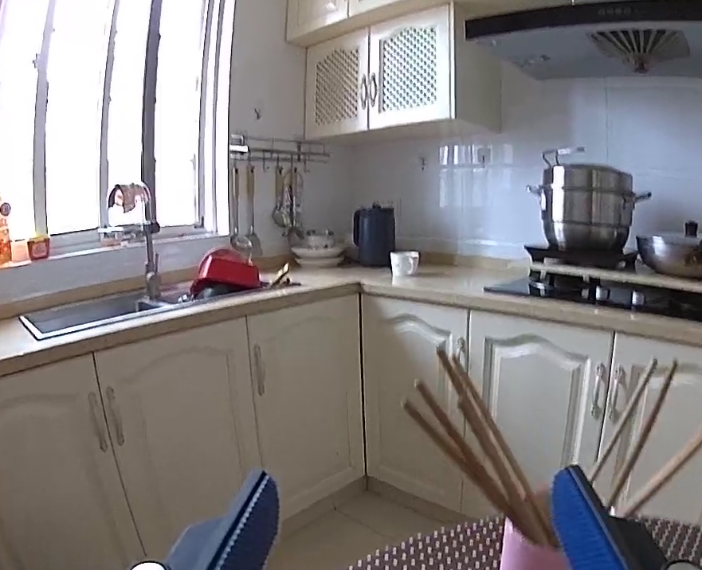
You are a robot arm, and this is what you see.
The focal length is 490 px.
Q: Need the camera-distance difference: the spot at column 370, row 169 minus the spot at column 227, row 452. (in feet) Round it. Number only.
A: 3
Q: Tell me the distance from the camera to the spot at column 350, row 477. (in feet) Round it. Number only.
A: 5
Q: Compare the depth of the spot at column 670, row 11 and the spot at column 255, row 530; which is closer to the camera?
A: spot at column 255, row 530
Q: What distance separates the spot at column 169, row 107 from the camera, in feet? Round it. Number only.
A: 6
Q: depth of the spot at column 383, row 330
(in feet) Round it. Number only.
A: 5
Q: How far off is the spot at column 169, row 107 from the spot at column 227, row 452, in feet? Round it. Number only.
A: 4
